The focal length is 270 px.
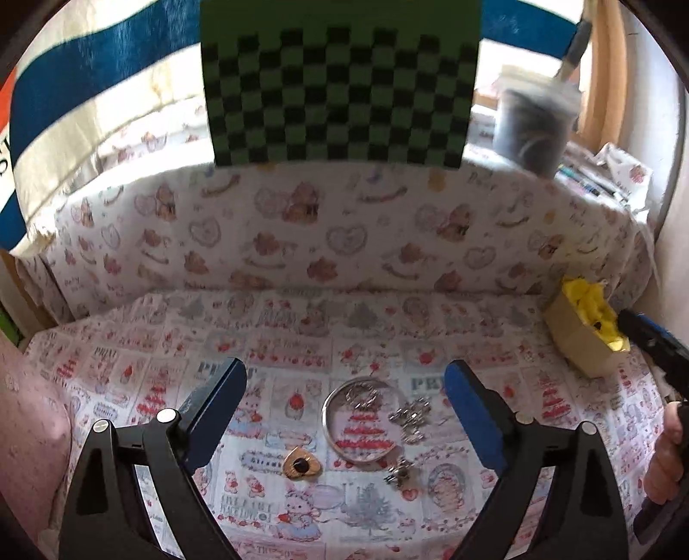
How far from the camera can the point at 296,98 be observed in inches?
4.98

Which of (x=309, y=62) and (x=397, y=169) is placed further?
(x=397, y=169)

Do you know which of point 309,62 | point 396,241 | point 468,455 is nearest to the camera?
point 309,62

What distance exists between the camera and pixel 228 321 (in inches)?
9.22

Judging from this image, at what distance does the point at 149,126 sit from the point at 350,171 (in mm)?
283

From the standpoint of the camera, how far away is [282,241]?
22.7cm

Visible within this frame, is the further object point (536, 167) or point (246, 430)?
point (536, 167)

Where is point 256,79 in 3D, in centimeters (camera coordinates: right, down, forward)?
(-5.1, -12.3, 11.5)

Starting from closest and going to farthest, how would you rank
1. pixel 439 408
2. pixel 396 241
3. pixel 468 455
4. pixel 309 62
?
pixel 309 62, pixel 468 455, pixel 439 408, pixel 396 241

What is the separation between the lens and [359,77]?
118 millimetres

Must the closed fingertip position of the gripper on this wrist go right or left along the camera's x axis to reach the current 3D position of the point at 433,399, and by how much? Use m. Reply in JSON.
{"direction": "right", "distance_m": 0.071}

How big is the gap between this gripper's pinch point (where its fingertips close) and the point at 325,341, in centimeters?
9.4

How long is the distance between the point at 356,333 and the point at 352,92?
0.616 ft

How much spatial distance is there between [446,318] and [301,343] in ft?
0.456

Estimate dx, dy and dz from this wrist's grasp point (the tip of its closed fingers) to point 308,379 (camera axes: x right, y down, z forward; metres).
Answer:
(-0.026, 0.036, 0.064)

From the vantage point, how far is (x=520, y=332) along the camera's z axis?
0.755ft

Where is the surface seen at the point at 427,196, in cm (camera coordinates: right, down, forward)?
(6.8, -7.3, 19.6)

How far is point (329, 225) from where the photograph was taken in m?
0.218

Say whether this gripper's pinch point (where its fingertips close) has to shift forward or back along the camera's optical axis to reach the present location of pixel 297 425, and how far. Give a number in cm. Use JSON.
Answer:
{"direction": "forward", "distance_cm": 3.6}

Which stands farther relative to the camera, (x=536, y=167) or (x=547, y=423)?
(x=536, y=167)

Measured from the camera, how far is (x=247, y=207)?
20.2cm

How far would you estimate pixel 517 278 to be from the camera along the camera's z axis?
0.842 ft

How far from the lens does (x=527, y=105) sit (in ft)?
0.495

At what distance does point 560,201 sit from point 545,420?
7.98 inches

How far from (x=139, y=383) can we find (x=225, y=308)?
0.385ft

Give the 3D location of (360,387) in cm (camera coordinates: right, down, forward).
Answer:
(1.4, 7.7, 19.2)

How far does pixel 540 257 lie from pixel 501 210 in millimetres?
91
